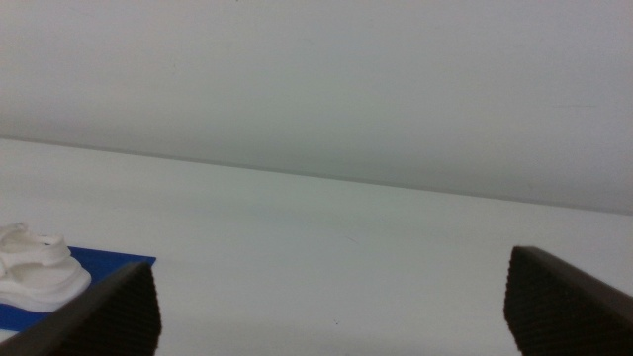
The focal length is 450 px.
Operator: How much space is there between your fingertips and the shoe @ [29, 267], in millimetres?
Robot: 325 millimetres.
